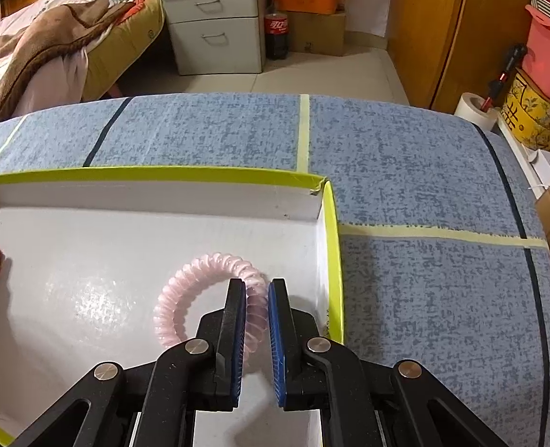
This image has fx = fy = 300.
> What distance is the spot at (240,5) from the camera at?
89 cm
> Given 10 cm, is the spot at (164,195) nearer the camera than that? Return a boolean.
false
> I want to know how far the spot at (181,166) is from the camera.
14 cm
